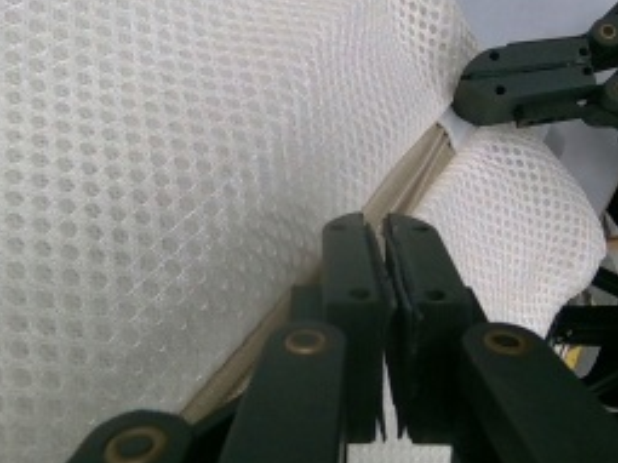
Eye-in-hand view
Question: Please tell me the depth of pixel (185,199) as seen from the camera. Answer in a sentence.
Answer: It's roughly 12.4 cm from the lens.

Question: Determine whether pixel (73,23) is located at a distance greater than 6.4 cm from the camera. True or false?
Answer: True

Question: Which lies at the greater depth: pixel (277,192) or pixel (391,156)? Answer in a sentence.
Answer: Pixel (391,156) is more distant.

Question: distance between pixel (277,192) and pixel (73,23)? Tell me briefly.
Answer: Straight line: 6.1 cm.

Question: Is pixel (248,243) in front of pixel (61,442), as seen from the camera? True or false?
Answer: False

